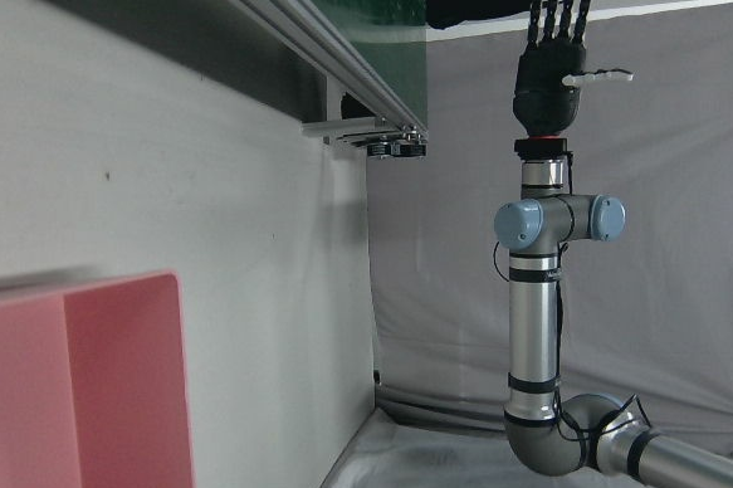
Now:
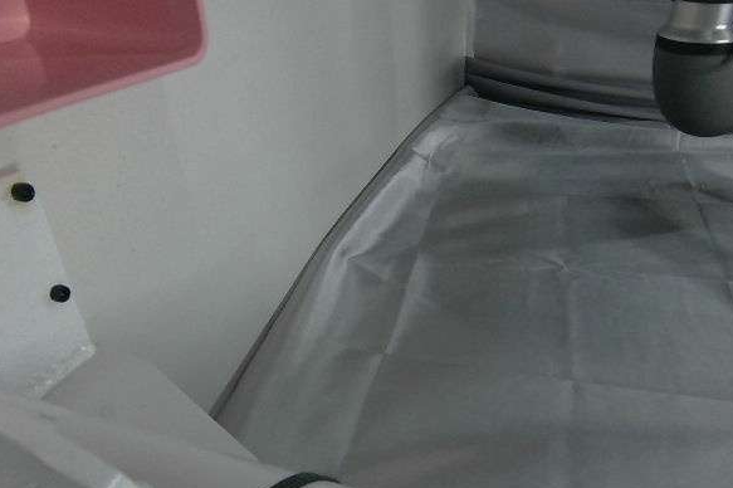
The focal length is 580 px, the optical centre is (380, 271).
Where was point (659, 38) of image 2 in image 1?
[506, 412]
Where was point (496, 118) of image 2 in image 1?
[401, 444]
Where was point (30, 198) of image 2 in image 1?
out of view
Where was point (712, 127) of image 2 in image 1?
[555, 470]
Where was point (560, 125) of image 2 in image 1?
[453, 446]
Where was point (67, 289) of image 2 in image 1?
out of view
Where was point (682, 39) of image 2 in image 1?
[520, 416]
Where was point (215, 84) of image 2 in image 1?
out of view
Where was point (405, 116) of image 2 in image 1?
[326, 456]
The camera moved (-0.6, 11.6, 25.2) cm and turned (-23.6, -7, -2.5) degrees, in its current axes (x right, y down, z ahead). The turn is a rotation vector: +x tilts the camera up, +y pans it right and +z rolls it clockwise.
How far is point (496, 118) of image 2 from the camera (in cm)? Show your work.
Match in image 1: (401, 444)
Lens distortion: small
Corrected for the turn = (401, 444) rotated by (23.6, 7, 2.5) degrees = (469, 202)
Shift in y = 202 - 118 = 84 px
Pixels from centre = 202 - 271 = -69 px
Depth = (focal length · move down - pixels from centre · move ahead) / shift = (580 · 11.6 - (-69) · 25.2) / 84 = (6728 - (-1738.8)) / 84 = 8466.8 / 84 = 100.8 cm
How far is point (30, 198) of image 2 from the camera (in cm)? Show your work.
Match in image 1: out of view, so can't triangulate
Depth ≈ 28.9 cm
